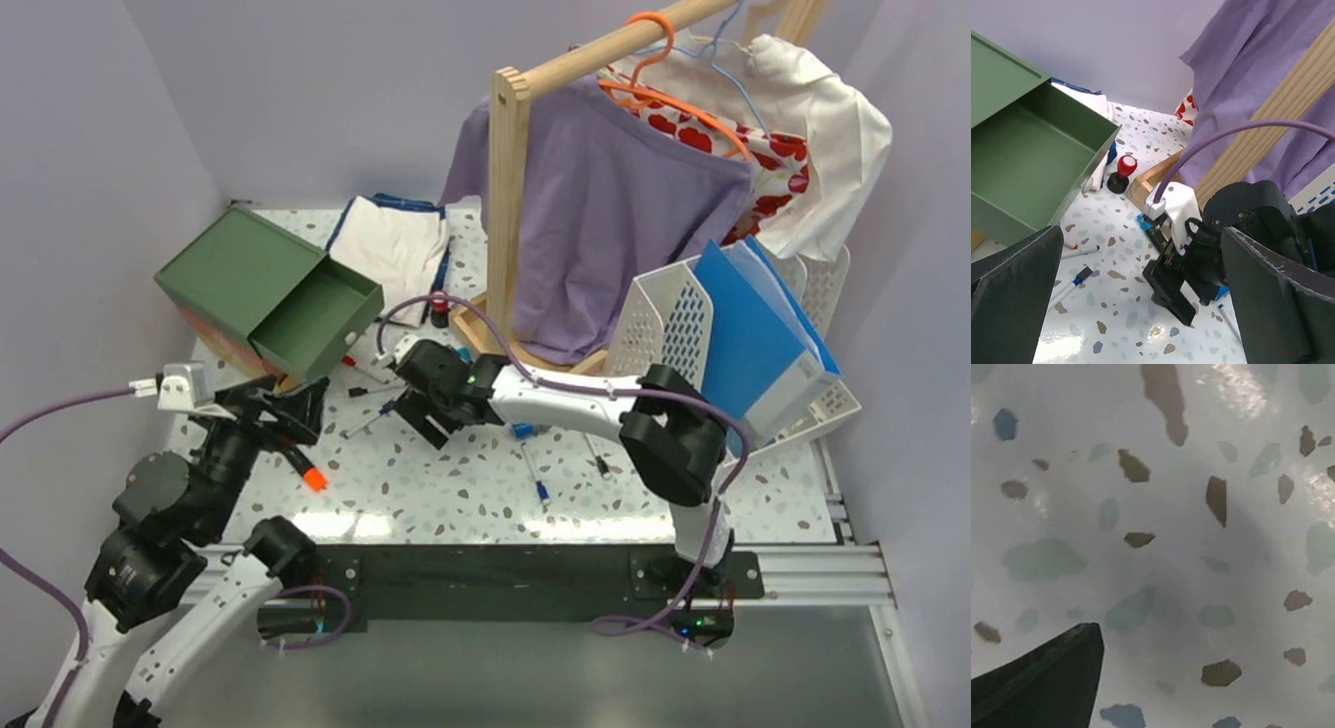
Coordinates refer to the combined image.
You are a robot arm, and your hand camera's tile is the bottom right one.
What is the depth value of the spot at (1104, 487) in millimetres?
roughly 181 mm

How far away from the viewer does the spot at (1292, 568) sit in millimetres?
roughly 190 mm

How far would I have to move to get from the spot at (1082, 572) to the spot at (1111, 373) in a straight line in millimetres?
roughly 68 mm

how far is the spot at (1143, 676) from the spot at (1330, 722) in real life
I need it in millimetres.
roughly 84 mm

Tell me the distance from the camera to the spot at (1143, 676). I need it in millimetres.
roughly 202 mm

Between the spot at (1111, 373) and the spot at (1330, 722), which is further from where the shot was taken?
the spot at (1330, 722)

